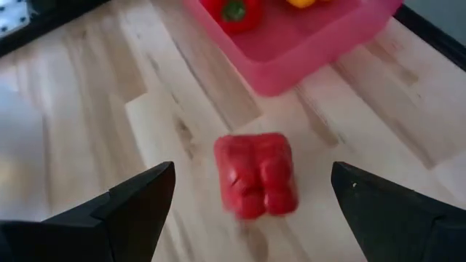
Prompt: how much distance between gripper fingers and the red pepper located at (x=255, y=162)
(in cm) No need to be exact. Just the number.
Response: 4

